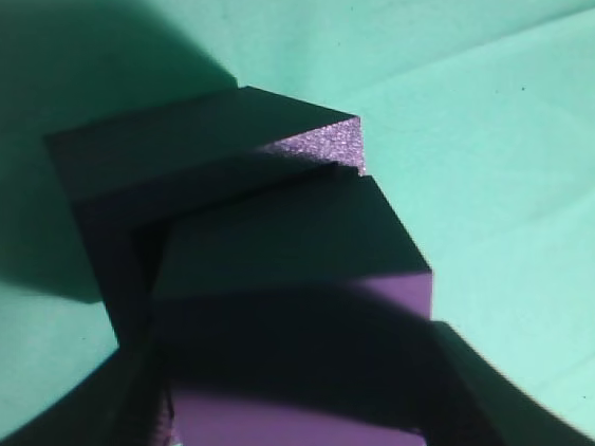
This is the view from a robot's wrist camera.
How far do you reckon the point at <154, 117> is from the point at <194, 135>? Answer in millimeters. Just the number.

43

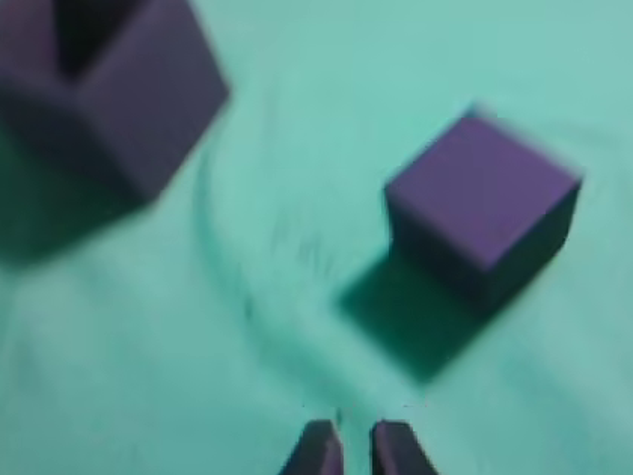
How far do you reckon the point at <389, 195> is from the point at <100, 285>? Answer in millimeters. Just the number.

146

